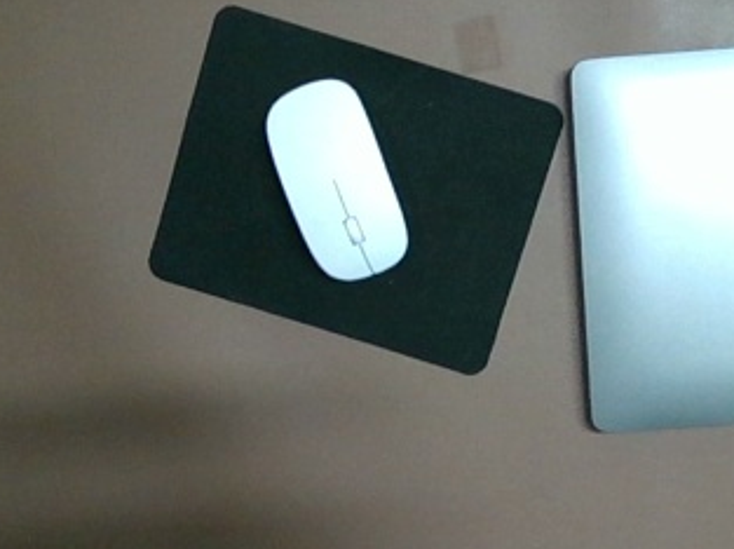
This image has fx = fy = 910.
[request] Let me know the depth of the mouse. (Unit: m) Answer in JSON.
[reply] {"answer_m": 0.498}
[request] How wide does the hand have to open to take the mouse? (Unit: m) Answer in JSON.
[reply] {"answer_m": 0.057}
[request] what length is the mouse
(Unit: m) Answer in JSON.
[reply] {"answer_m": 0.111}
